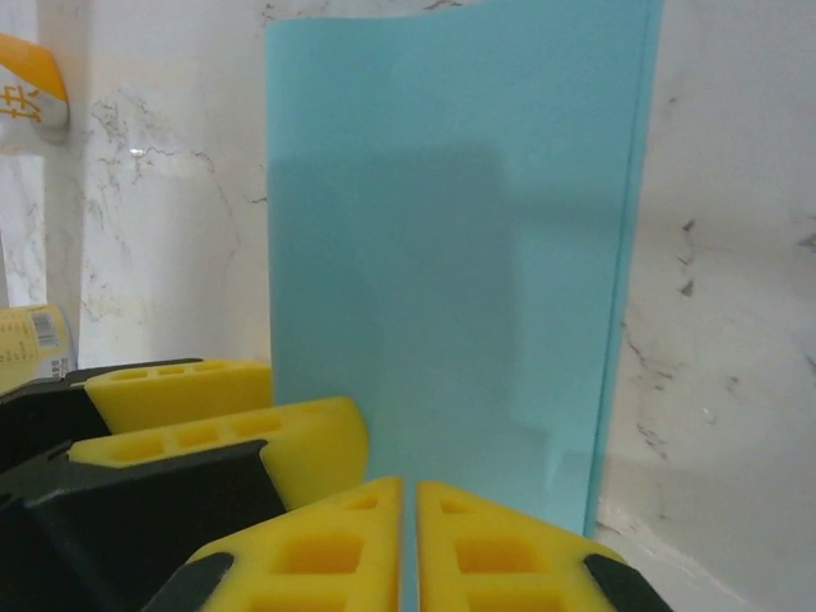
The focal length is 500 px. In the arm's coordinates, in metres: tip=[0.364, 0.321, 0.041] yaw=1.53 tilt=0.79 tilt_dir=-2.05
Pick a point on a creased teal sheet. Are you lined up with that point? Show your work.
Creased teal sheet: at (457, 149)
Spot straight below the gripper: (494, 459)
Offset right in the picture ~ -0.010 m
Offset up in the picture ~ 0.069 m
Picture right, in the arm's axes = (cos(yaw), sin(yaw)) = (cos(1.53), sin(1.53)) = (0.041, 0.999)
Picture up, in the arm's axes = (-sin(yaw), cos(yaw)) = (-0.999, 0.041)
Move = offset right * picture right + offset up * picture up = -0.010 * (0.041, 0.999) + 0.069 * (-0.999, 0.041) = (-0.069, -0.007) m
Goal = tip + move = (0.364, 0.321) + (-0.069, -0.007) = (0.295, 0.314) m
Length of the move = sqrt((-0.069)**2 + (-0.007)**2) = 0.069 m
Lined up (within 0.02 m)? 0.069 >= 0.02, so no
